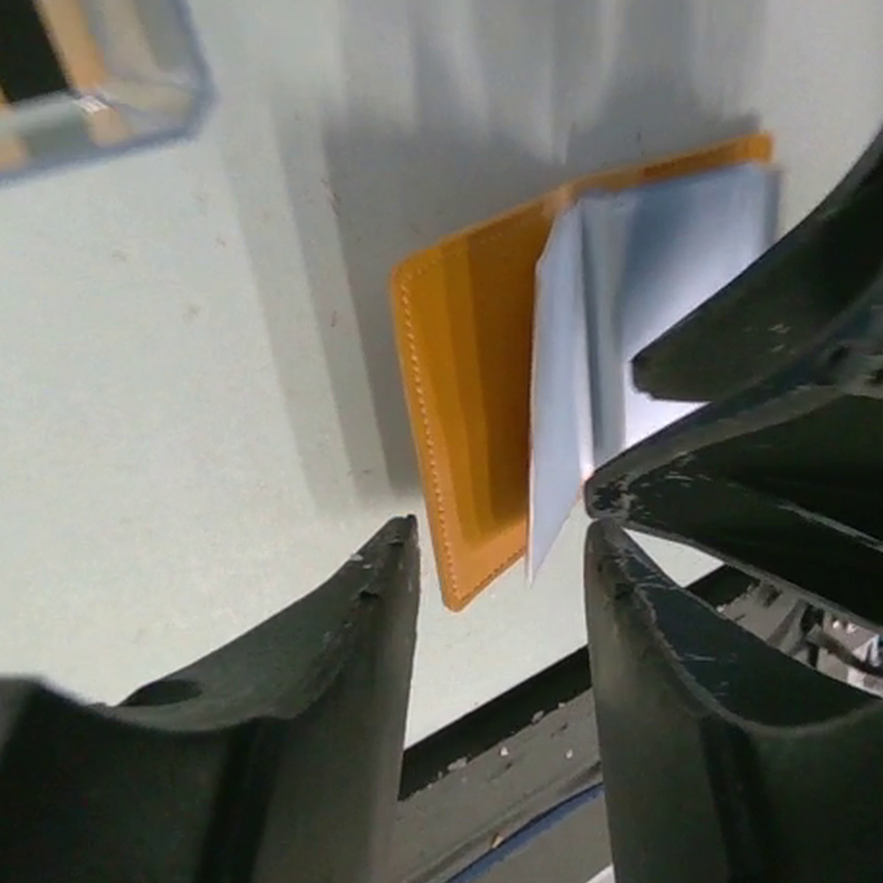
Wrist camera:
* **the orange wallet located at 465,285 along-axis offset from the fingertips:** 3 inches
